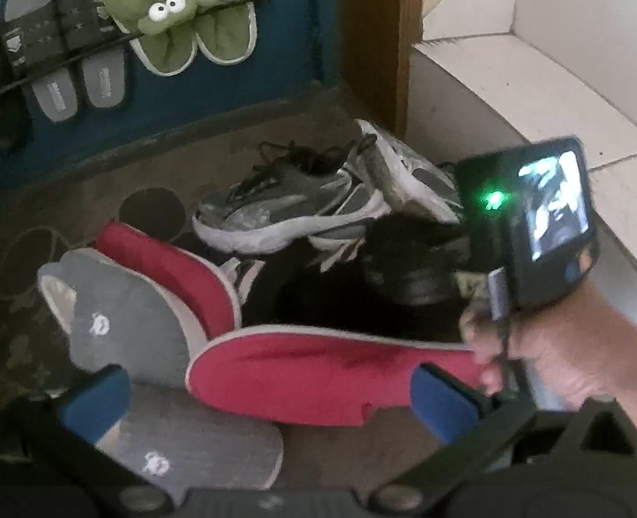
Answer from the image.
Tell me how far into the scene the surface at [607, 191] sits, measured from the camera. Tell me briefly.
35.2 centimetres.
Looking at this photo, what's the depth of the surface at [497, 135]? Tell me briefly.
Close to 44.8 centimetres.
The surface at [100, 311] or the surface at [50, 110]: which one is farther away from the camera? Tell me briefly.
The surface at [50, 110] is further.
the depth at the surface at [445, 47]? Tell me briefly.
Approximately 53.3 centimetres.
Tell me how far into the scene the surface at [32, 202] sits, measured from the camera. Tell me briefly.
Roughly 64.3 centimetres.
Next, the distance between the surface at [50, 110] and the surface at [30, 257]. Tell me briefly.
I'd say 25.4 centimetres.
Calculate the distance from the surface at [445, 47] to the surface at [607, 191]. Tell me briefly.
Roughly 30.5 centimetres.
Camera-to-surface at [30, 257] range? Tell me briefly.
I'd estimate 56.3 centimetres.
